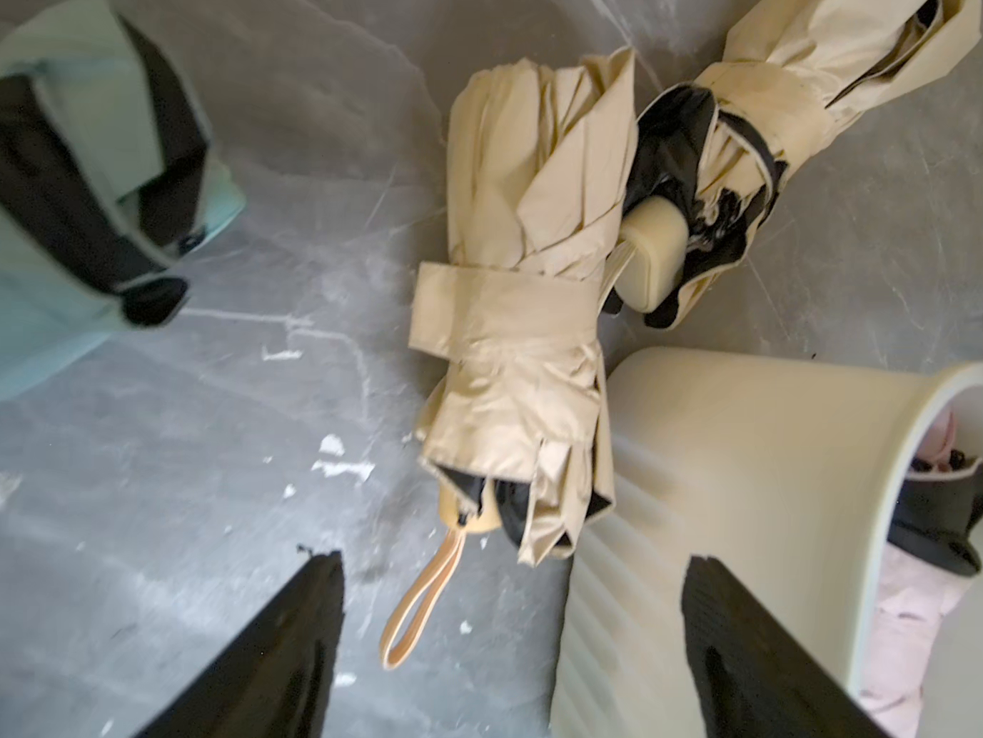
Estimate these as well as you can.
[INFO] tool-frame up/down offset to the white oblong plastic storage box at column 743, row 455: down by 0.030 meters
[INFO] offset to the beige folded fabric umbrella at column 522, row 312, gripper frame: right by 0.006 meters; up by 0.015 meters; forward by 0.083 meters
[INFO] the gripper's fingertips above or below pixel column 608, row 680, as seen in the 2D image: above
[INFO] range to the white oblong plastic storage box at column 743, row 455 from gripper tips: 0.111 meters
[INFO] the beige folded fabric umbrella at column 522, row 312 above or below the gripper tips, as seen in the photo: above
